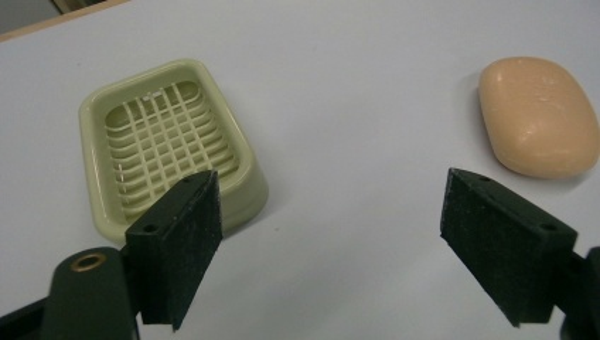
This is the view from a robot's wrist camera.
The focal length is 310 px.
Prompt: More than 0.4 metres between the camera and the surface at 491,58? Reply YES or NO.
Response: NO

